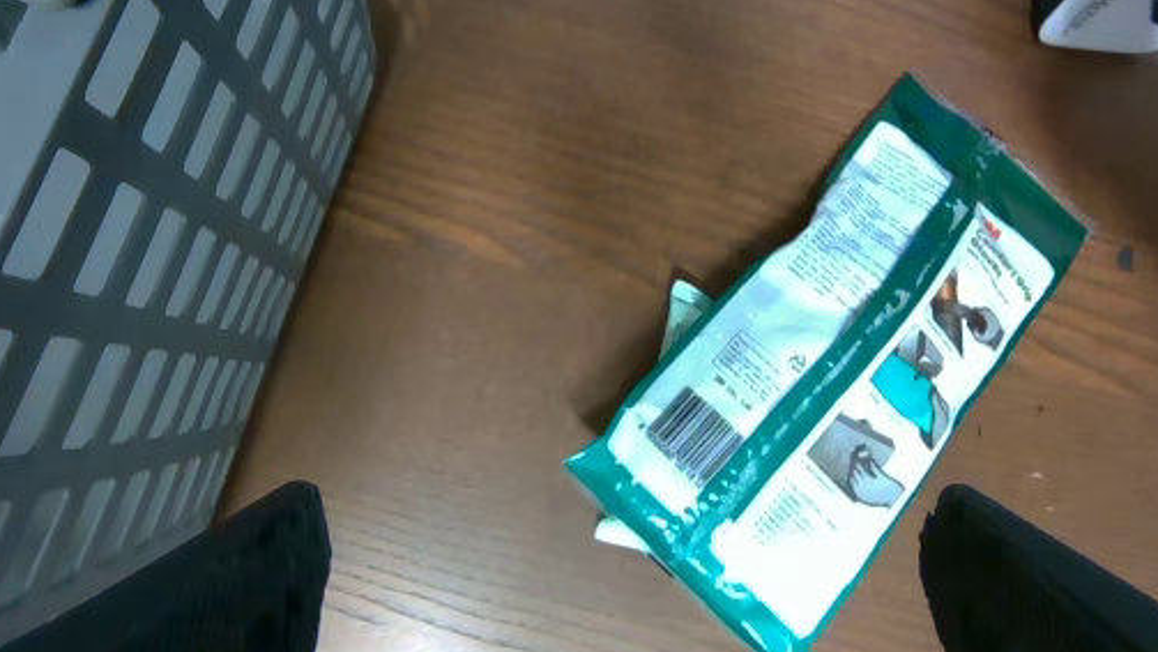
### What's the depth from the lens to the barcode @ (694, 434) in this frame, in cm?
34.4 centimetres

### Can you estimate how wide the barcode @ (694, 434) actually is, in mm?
37 millimetres

